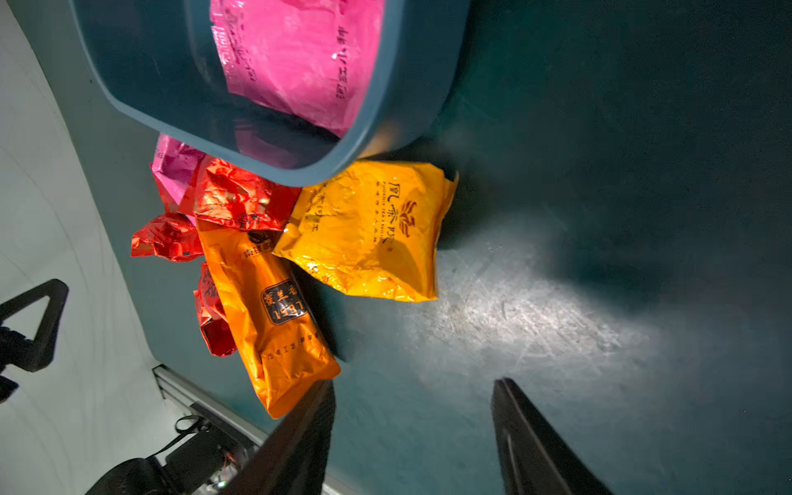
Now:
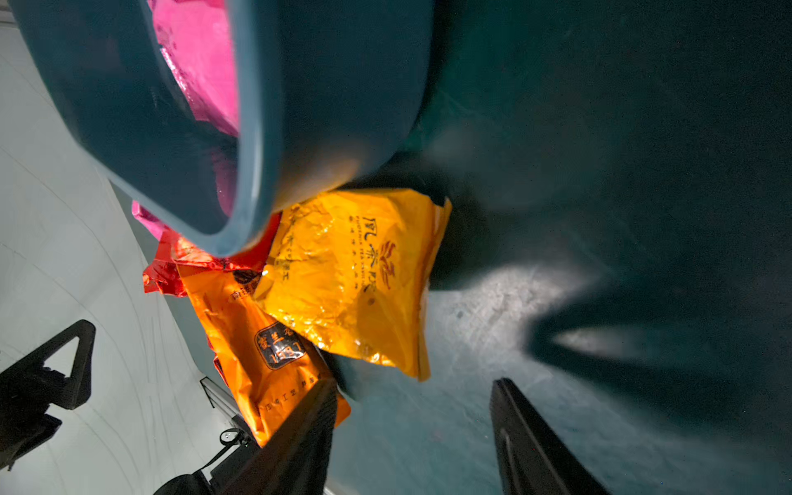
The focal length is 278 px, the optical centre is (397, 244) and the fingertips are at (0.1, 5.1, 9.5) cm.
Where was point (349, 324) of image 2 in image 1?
[371, 265]
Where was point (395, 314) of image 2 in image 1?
[412, 256]
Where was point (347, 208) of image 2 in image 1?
[375, 174]
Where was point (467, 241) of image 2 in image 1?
[466, 209]
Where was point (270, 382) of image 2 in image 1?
[273, 335]
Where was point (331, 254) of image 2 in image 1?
[356, 213]
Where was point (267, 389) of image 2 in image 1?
[269, 340]
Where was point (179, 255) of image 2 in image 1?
[202, 210]
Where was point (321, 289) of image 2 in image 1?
[344, 241]
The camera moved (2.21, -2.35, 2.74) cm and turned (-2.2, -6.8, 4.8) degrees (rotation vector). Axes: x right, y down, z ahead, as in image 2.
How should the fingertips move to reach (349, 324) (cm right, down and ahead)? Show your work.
Same point in image 1: (371, 265)
Lens distortion: small
Without the rotation = (371, 265) rotated by (2.2, 6.8, -4.8) degrees = (405, 255)
Shift in y = 255 - 324 = -69 px
Pixels from centre = 255 - 244 = 11 px
Depth = (focal length * move down - pixels from centre * move ahead) / shift = (278 * (-2.35) - 11 * 2.74) / (-69) = (-653.3 - 30.14) / (-69) = -683.44 / (-69) = 9.9 cm
Right of the camera ~ -1.7 cm
Down from the camera ~ 2.6 cm
Offset = (right, down, depth) - fingertips = (-1.7, 2.6, 9.9) - (0.1, 5.1, 9.5) = (-1.8, -2.5, 0.4) cm
Between the fingers? no
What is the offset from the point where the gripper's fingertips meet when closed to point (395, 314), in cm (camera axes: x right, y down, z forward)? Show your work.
Same point in image 1: (412, 256)
Lens distortion: small
Without the rotation = (412, 256) rotated by (2.2, 6.8, -4.8) degrees = (446, 243)
Shift in y = 243 - 314 = -71 px
Pixels from centre = 243 - 244 = -1 px
Depth = (focal length * move down - pixels from centre * move ahead) / shift = (278 * (-2.35) - (-1) * 2.74) / (-71) = (-653.3 - (-2.74)) / (-71) = -650.56 / (-71) = 9.2 cm
Right of the camera ~ -0.1 cm
Down from the camera ~ 2.1 cm
Offset = (right, down, depth) - fingertips = (-0.1, 2.1, 9.2) - (0.1, 5.1, 9.5) = (-0.2, -3.0, -0.3) cm
Between the fingers? no
